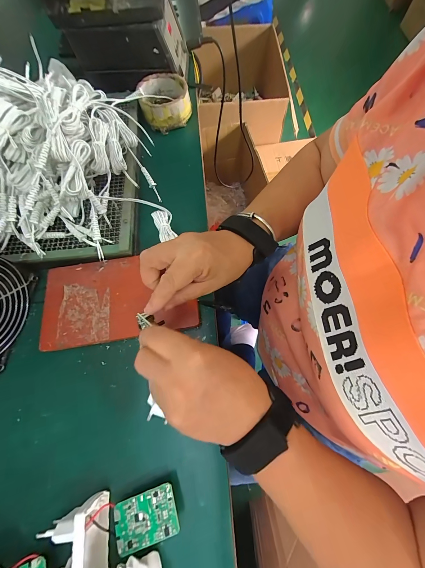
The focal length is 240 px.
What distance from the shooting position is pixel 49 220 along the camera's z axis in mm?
296

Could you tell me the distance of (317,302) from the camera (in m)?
0.21

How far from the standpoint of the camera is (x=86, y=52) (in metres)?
0.35

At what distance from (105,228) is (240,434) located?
275mm

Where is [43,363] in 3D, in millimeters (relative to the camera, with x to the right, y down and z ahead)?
(-190, 87, 291)

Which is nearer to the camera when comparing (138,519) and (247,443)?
(247,443)

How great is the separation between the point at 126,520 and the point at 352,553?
0.596 feet

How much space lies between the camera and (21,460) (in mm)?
261

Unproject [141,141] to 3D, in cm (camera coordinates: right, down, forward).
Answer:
(-10.6, -21.8, 35.5)

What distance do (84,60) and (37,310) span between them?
0.38 m

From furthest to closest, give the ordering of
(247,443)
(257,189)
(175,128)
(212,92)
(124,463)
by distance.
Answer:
(212,92) > (257,189) > (175,128) > (124,463) > (247,443)

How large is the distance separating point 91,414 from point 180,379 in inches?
6.51

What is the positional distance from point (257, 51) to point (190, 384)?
67.83 inches

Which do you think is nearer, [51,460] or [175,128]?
[51,460]

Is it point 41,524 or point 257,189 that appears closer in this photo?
point 41,524

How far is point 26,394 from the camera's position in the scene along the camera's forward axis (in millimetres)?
282

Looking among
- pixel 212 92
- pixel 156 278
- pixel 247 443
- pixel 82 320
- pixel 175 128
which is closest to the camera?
pixel 247 443

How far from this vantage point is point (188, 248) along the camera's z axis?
8.33 inches

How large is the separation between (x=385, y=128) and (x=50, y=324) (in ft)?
1.26

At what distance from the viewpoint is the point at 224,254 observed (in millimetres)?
222

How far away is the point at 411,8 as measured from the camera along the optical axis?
1543 millimetres

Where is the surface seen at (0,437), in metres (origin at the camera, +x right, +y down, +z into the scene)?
(-0.214, 0.154, 0.270)

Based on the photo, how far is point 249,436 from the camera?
0.18 meters
